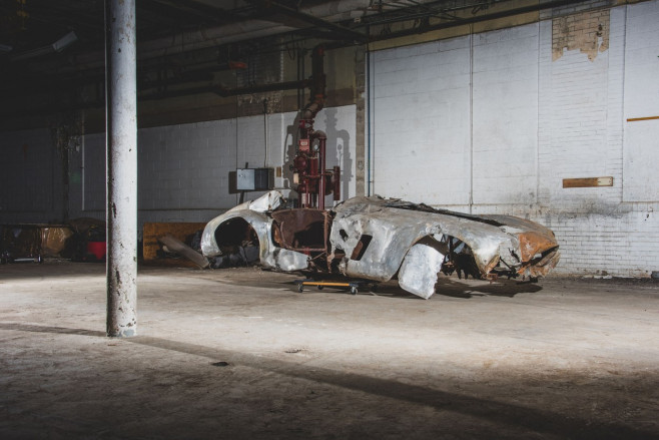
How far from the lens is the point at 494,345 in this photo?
4.24 meters

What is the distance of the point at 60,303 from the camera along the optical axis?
6391mm

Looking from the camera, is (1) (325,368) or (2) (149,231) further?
(2) (149,231)

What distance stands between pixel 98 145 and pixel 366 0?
9539 mm

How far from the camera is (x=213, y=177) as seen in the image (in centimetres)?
1382

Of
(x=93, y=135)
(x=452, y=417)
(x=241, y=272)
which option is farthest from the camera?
(x=93, y=135)

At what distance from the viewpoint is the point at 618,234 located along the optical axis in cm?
909

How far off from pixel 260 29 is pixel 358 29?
6.77 ft

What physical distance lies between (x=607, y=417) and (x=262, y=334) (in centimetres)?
273

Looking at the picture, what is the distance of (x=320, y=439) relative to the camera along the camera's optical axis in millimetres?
2357

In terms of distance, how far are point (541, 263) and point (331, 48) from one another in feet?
23.7

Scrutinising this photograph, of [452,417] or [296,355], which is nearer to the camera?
[452,417]

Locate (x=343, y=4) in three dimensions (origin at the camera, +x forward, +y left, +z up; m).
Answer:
(10.24, -0.25, 4.00)

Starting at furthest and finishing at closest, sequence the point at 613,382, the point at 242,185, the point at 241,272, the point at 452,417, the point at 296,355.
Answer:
the point at 242,185 > the point at 241,272 > the point at 296,355 > the point at 613,382 > the point at 452,417

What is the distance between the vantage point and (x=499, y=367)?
357 cm

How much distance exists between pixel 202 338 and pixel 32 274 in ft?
23.4

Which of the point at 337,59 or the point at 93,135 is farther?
the point at 93,135

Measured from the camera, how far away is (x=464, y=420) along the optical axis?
2590mm

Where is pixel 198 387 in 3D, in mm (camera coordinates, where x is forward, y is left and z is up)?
(3094, 733, -938)

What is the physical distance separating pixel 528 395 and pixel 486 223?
388cm

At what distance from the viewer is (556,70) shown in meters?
9.64

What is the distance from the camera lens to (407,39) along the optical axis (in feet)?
36.3

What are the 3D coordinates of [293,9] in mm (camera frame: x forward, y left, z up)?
(10156, 654, 3871)
